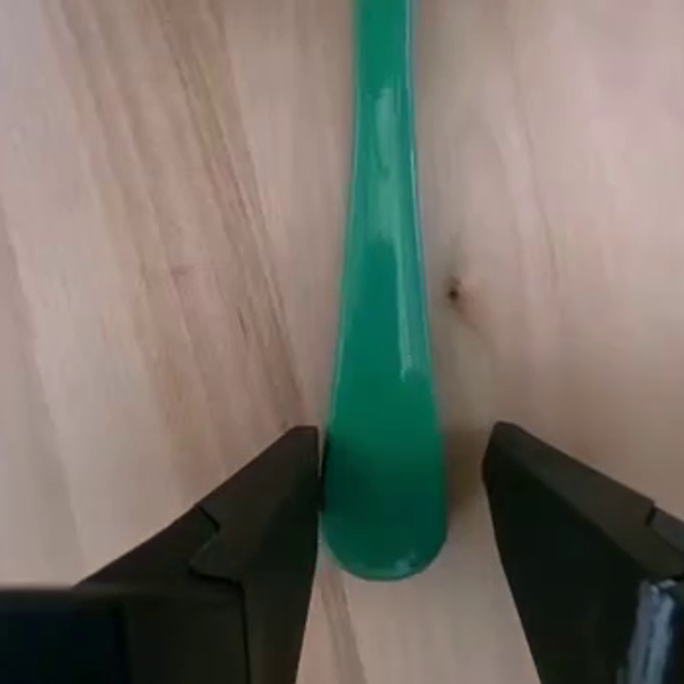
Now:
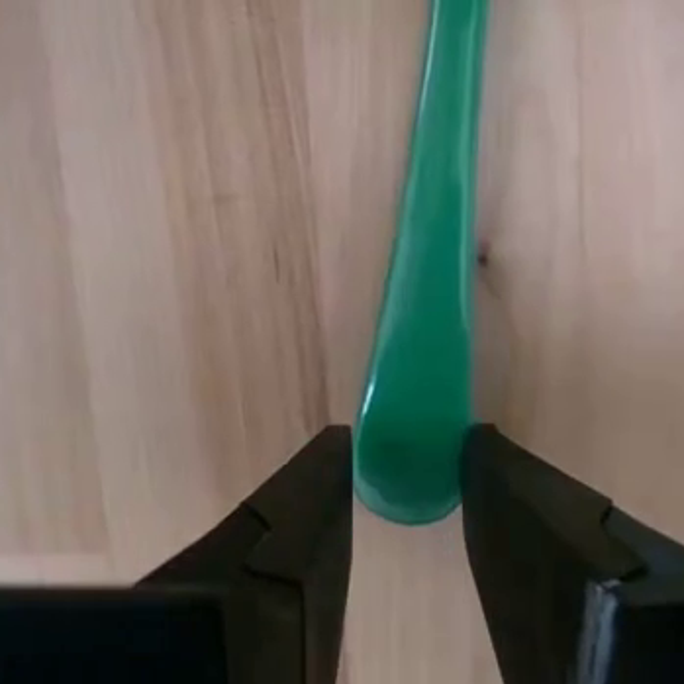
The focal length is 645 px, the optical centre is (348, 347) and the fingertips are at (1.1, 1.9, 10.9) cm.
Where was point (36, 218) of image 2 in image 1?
out of view
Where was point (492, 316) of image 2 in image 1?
[471, 350]
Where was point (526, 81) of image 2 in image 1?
[466, 118]
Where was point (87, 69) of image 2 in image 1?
[30, 162]
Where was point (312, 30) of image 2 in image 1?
[247, 96]
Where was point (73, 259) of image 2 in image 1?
[36, 353]
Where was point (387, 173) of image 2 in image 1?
[338, 229]
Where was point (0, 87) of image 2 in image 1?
out of view
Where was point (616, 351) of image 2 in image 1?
[606, 371]
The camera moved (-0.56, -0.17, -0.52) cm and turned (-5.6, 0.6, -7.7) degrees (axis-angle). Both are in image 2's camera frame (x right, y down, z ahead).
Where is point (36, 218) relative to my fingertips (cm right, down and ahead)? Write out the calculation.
Same point in image 1: out of view, so can't triangulate
Depth by eye: about 12.2 cm
Right of the camera = (x - centre x) * depth / focal length = (36 - 348) * 12.2 / 645 = -5.9 cm
Down from the camera = (y - centre y) * depth / focal length = (218 - 347) * 12.2 / 645 = -2.4 cm
From the fingertips = (right, down, depth) - fingertips = (-5.9, -2.4, 12.2) - (1.1, 1.9, 10.9) = (-7.0, -4.3, 1.3) cm
Is that point where the fingertips would close? no
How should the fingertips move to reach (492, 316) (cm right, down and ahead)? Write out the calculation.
Same point in image 1: (471, 350)
Lens distortion: small
With the camera's turn undone = (471, 350) rotated by (5.6, -0.6, 7.7) degrees = (467, 303)
Shift in x = 467 - 492 = -25 px
Pixels from centre = 467 - 348 = 119 px
Depth = (focal length * move right - pixels from centre * move ahead) / shift = (645 * (-0.56) - 119 * (-0.52)) / (-25) = (-361.2 - (-61.88)) / (-25) = -299.32 / (-25) = 12.0 cm
Right of the camera = (x - centre x) * depth / focal length = (492 - 348) * 12.0 / 645 = 2.7 cm
Down from the camera = (y - centre y) * depth / focal length = (316 - 347) * 12.0 / 645 = -0.6 cm
From the fingertips = (right, down, depth) - fingertips = (2.7, -0.6, 12.0) - (1.1, 1.9, 10.9) = (1.6, -2.5, 1.1) cm
Is that point where the fingertips would close? no
